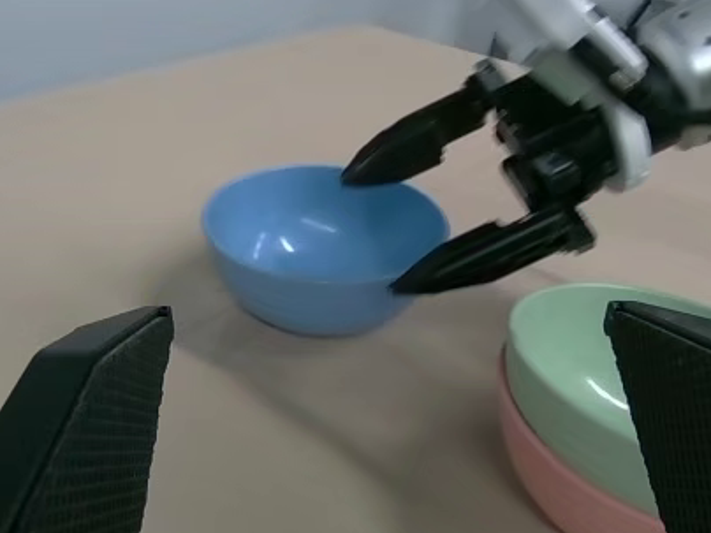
Which is nearest the camera out of the point at (157, 359) and the point at (282, 183)?
Answer:
point at (157, 359)
Estimate how far from the lens the point at (562, 442) is. In cm, please.
Answer:
23.5
what depth is the salmon-pink plastic bowl @ (578, 498) at
In cm, please.
Answer:
23.7
Find the distance between the sky-blue plastic bowl @ (322, 247) and the camera. In cm, please.
Answer:
40.3
Between the sky-blue plastic bowl @ (322, 247) and the salmon-pink plastic bowl @ (578, 498), what's the distance? In cm, please.
Answer:
21.1
